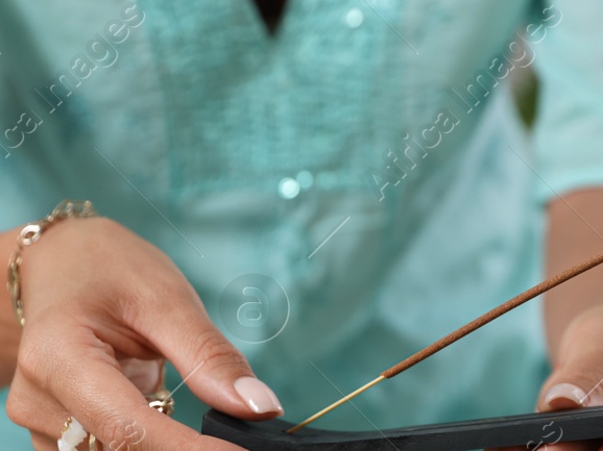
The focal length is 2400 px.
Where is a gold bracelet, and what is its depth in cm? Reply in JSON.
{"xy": [31, 239], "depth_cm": 82.3}
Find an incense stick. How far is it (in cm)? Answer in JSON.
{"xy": [485, 319], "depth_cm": 72.3}
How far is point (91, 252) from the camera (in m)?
0.793
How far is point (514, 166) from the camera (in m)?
1.143
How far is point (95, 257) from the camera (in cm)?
79.0
